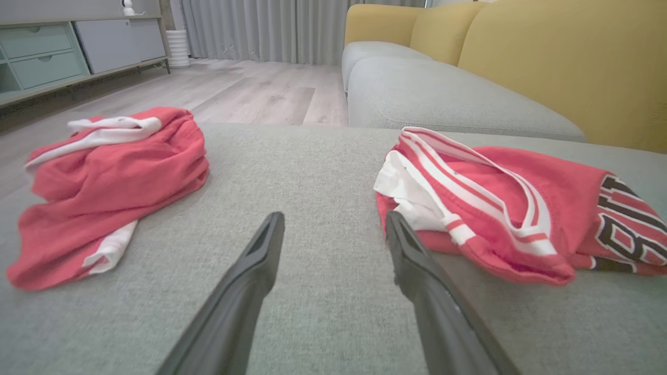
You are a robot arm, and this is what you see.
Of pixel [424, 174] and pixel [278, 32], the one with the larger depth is pixel [278, 32].
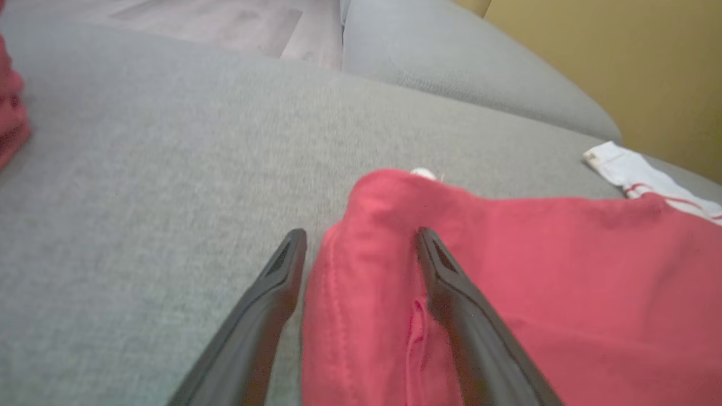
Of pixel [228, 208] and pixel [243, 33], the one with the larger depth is pixel [243, 33].
